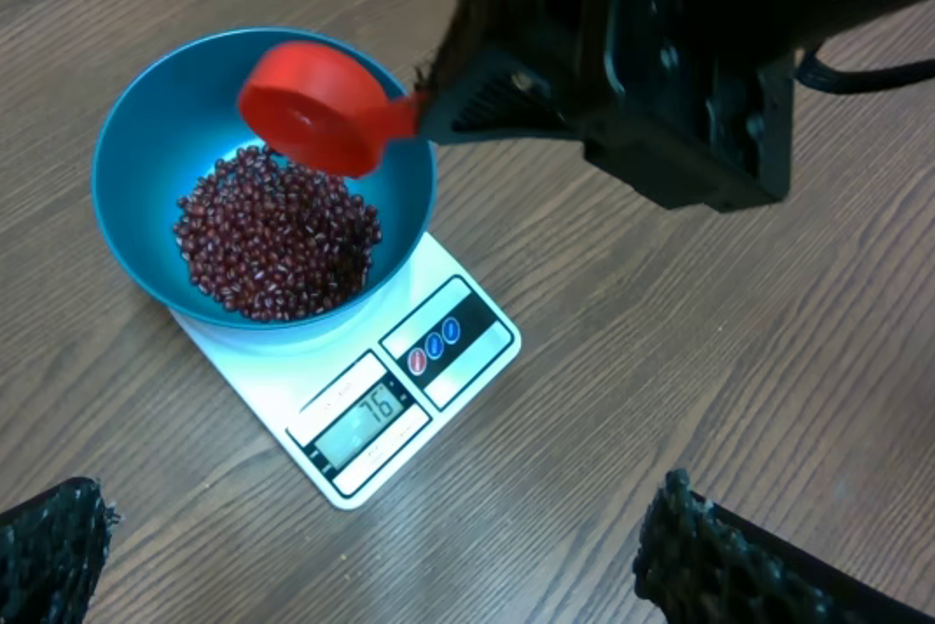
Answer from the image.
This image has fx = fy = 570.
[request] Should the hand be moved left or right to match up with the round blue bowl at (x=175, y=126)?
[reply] Left
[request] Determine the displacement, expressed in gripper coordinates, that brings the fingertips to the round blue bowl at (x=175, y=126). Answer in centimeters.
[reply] 11.8 cm left; 2.5 cm up; 25.9 cm forward
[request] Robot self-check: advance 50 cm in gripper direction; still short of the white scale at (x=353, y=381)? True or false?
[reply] False
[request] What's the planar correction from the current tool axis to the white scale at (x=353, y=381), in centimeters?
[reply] 1.9 cm left; 11.0 cm down
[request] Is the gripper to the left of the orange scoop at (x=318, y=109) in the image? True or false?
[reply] False
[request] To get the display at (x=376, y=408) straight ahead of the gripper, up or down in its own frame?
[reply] Down
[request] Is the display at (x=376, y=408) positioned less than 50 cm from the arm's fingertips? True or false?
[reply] True
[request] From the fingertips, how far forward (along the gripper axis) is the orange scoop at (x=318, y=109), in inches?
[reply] 6.4 in
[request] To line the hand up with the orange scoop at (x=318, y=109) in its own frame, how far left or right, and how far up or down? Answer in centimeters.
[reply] 2.6 cm left; 4.5 cm up
